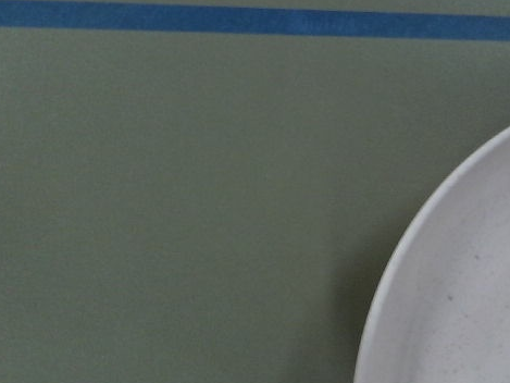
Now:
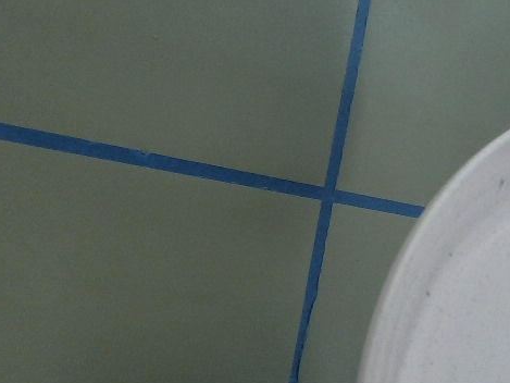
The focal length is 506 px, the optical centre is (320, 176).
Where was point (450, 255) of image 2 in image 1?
moved
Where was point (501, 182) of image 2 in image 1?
moved
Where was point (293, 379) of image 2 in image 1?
out of view
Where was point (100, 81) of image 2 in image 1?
out of view
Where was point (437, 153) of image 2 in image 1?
out of view
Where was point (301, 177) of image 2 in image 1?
out of view
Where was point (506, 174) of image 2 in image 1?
moved
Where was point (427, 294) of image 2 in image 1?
moved
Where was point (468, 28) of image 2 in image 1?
out of view
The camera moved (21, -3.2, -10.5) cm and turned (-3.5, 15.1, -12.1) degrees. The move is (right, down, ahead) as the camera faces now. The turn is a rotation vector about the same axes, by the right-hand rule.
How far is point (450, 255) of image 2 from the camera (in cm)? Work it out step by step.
Same point in image 1: it moved, so can't triangulate
Depth: about 18.8 cm
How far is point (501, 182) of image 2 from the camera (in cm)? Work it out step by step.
Same point in image 1: it moved, so can't triangulate
Depth: about 18.9 cm
